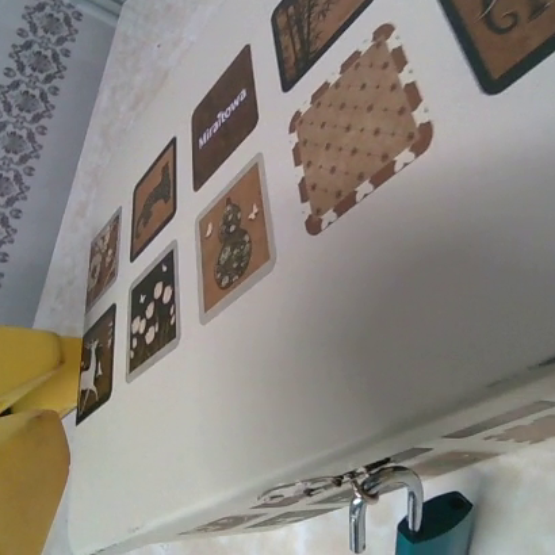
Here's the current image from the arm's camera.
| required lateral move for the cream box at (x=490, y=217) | right |
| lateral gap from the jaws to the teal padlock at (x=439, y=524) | right 3 centimetres |
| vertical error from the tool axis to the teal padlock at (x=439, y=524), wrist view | down 7 centimetres |
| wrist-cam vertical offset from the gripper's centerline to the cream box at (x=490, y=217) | up 4 centimetres |
